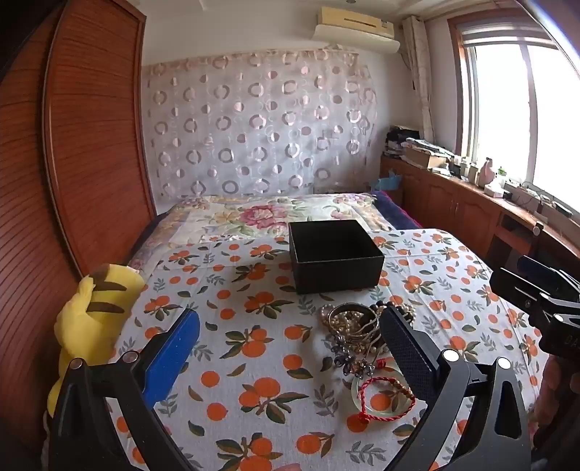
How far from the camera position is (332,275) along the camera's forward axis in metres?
0.30

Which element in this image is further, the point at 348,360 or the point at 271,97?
the point at 271,97

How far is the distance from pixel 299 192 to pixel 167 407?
7.294 feet

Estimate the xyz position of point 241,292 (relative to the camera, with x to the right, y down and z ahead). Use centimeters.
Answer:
(-7.2, 6.8, 32.5)

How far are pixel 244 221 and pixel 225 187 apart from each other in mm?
1099

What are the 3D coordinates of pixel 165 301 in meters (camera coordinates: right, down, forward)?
(-0.192, 0.086, 0.300)

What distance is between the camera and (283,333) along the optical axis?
25.9cm

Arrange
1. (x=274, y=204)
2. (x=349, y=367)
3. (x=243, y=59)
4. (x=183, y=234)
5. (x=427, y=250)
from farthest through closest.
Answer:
(x=243, y=59)
(x=274, y=204)
(x=183, y=234)
(x=427, y=250)
(x=349, y=367)

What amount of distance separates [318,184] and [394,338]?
2261 mm

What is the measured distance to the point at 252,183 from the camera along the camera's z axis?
213.5 centimetres

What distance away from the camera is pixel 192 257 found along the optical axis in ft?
1.34

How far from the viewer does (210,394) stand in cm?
18.4

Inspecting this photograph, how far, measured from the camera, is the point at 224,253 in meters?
0.42

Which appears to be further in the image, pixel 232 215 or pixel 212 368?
pixel 232 215

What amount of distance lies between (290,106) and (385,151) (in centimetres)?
110.9

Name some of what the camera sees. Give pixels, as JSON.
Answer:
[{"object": "wooden wardrobe", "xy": [91, 145]}]

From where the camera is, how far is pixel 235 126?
5.999ft

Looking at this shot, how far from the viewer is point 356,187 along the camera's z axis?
2238 mm
